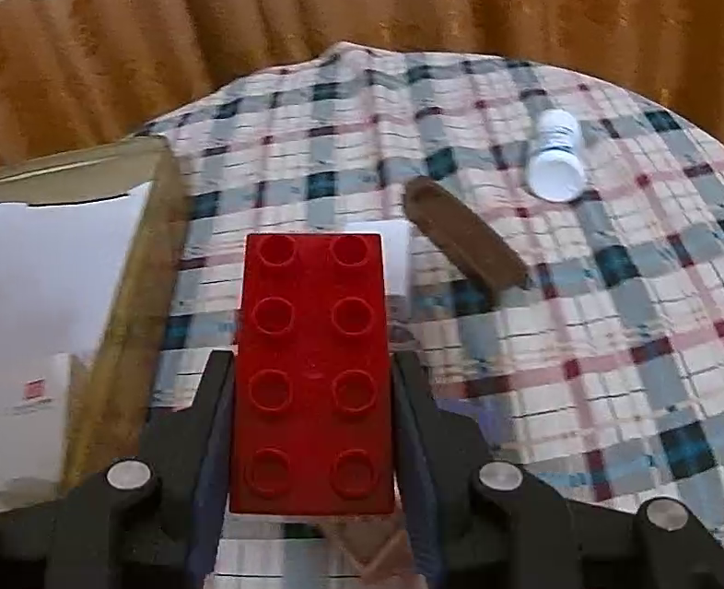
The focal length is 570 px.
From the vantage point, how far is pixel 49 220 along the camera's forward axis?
367 mm

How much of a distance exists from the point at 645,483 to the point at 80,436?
0.230 m

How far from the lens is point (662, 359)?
0.776 ft

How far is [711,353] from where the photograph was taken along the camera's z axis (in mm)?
228

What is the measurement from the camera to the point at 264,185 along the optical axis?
37.4 centimetres

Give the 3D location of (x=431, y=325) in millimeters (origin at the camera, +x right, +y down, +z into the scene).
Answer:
(35, 16, 281)

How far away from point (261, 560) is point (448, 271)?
0.568 ft

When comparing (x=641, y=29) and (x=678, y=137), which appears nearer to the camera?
(x=678, y=137)

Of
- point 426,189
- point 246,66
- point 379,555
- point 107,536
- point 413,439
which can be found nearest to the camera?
point 107,536

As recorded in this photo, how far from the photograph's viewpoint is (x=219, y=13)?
57.8 centimetres

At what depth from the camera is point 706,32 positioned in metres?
0.619

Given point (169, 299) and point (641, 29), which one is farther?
point (641, 29)

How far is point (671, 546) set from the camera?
6.5 cm

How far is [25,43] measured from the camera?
0.632 metres

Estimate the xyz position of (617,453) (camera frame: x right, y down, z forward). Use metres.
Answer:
(0.108, 0.069, 0.216)

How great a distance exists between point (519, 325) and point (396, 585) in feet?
0.441

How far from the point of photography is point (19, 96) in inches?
25.98

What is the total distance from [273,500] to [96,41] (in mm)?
665

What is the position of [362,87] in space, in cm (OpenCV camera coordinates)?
(0.2, -16.0, 41.9)

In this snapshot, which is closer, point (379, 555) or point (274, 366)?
point (274, 366)

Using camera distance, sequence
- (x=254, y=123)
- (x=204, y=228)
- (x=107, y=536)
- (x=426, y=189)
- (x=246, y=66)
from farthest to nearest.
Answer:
1. (x=246, y=66)
2. (x=254, y=123)
3. (x=204, y=228)
4. (x=426, y=189)
5. (x=107, y=536)

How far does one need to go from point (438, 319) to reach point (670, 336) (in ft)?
0.382

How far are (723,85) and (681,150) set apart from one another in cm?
47.8
